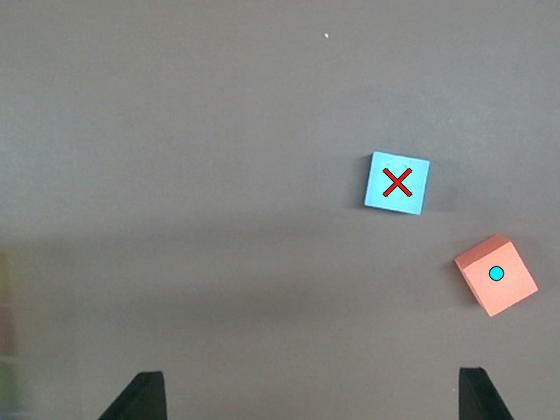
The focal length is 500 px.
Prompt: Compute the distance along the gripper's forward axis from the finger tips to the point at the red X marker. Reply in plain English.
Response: Along where the gripper points, the separation between its tips and the point at the red X marker is 379 millimeters.

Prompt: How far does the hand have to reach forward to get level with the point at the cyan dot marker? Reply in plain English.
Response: To be level with the point at the cyan dot marker, the gripper must still advance 368 millimeters.

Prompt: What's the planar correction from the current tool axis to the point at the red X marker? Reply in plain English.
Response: In its own frame, the gripper should go toward the point at the red X marker by 70 millimeters to the right and 31 millimeters up.

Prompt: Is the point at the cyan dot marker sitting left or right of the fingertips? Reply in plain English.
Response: To line up with the point at the cyan dot marker, the gripper must shift right.

